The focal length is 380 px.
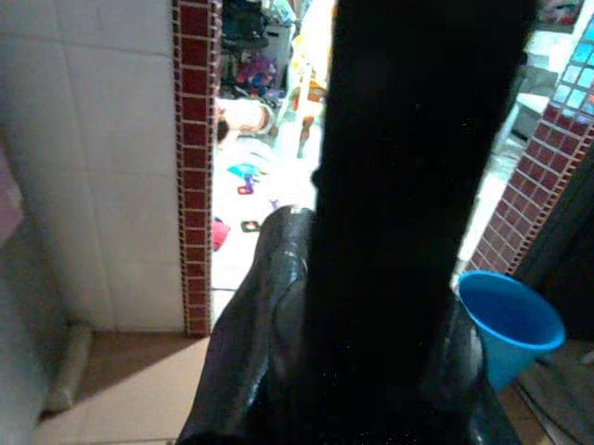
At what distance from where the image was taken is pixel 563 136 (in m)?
0.907

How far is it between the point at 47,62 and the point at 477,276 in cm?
105.9

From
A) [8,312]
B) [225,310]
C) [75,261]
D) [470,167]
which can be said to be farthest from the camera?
[75,261]

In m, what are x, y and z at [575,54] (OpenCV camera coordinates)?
(0.649, -0.396, 0.894)

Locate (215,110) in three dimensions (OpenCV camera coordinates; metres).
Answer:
(-0.160, -0.208, 0.709)

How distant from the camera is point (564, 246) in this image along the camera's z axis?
1.004 metres

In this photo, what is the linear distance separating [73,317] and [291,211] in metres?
1.020

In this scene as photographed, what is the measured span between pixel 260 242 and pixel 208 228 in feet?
2.498

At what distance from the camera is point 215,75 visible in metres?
0.672

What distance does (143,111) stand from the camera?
27.05 inches

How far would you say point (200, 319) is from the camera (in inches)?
38.05

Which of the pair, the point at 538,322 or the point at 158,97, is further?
the point at 538,322

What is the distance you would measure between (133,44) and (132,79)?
2.28 inches

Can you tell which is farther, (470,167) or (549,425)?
(549,425)

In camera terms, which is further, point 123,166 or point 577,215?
point 577,215

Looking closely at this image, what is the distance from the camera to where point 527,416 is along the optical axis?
0.956m

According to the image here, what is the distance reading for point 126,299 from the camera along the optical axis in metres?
0.919

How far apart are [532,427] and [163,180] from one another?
1.051 metres

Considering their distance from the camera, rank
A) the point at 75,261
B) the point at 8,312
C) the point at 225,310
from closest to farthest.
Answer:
the point at 225,310, the point at 8,312, the point at 75,261

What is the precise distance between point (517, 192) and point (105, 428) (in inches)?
45.40

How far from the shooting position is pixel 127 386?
0.863 m

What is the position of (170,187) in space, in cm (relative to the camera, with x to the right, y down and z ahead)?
(-26.8, -6.9, 77.4)

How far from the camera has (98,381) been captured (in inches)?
33.97
